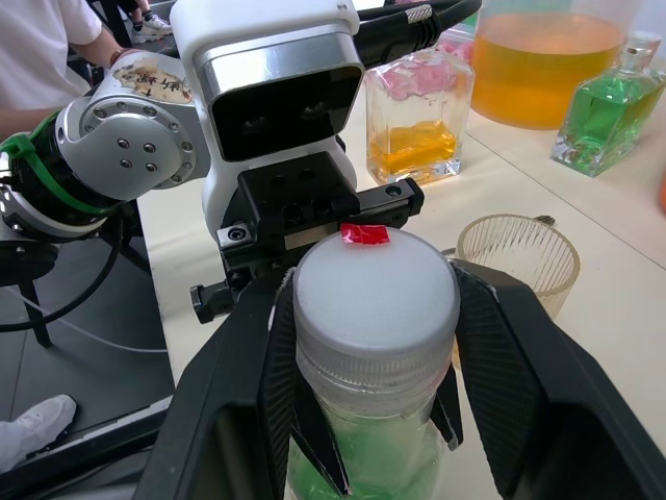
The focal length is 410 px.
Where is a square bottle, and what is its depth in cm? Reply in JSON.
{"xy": [419, 119], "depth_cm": 41.2}
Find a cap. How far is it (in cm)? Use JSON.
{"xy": [375, 301], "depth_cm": 8.7}
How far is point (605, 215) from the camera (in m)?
0.40
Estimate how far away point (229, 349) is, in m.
0.07
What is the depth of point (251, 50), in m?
0.10
